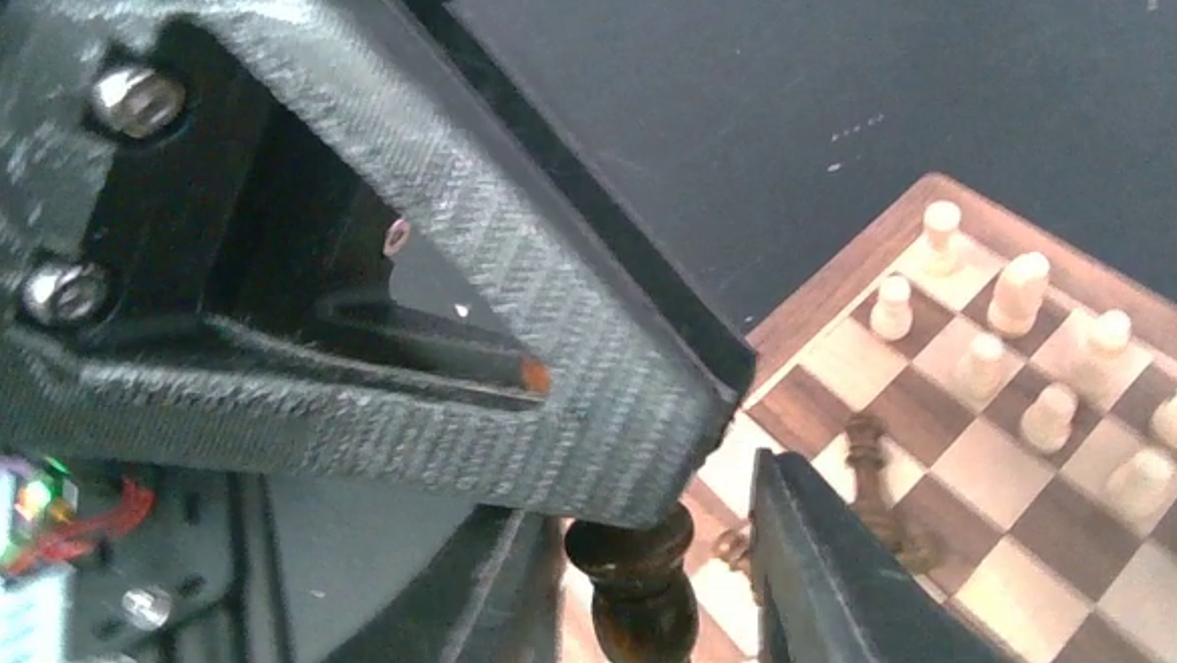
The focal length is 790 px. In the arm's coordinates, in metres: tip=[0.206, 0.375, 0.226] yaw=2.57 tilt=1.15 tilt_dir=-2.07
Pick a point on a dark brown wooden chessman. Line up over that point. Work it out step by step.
Dark brown wooden chessman: at (645, 603)
Spot straight below the gripper: (657, 496)
Gap right in the image ≈ -0.002 m
Gap up in the image ≈ -0.011 m
Image right, in the arm's axes = (cos(yaw), sin(yaw)) = (cos(2.57), sin(2.57)) = (-0.841, 0.541)
Image up, in the arm's axes = (-sin(yaw), cos(yaw)) = (-0.541, -0.841)
Move = gap right · image right + gap up · image up = -0.002 · (-0.841, 0.541) + (-0.011) · (-0.541, -0.841) = (0.008, 0.008) m
Goal = tip + move = (0.206, 0.375) + (0.008, 0.008) = (0.214, 0.383) m
Distance to move = √(0.008² + 0.008²) = 0.011 m
Lined up already (within 0.02 m)? 0.011 < 0.02, so yes
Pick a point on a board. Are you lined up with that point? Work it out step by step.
Board: at (1089, 593)
Spot straight below the gripper: (657, 496)
Gap right in the image ≈ 0.106 m
Gap up in the image ≈ 0.033 m, ignoring height (the point only appears below the landing spot because of the viewpoint)
Image right, in the arm's axes = (cos(yaw), sin(yaw)) = (cos(2.57), sin(2.57)) = (-0.841, 0.541)
Image up, in the arm's axes = (-sin(yaw), cos(yaw)) = (-0.541, -0.841)
Move = gap right · image right + gap up · image up = 0.106 · (-0.841, 0.541) + 0.033 · (-0.541, -0.841) = (-0.107, 0.030) m
Goal = tip + move = (0.206, 0.375) + (-0.107, 0.030) = (0.099, 0.405) m
Distance to move = √((-0.107)² + 0.030²) = 0.111 m
Lined up (within 0.02 m)? 0.111 ≥ 0.02, so no
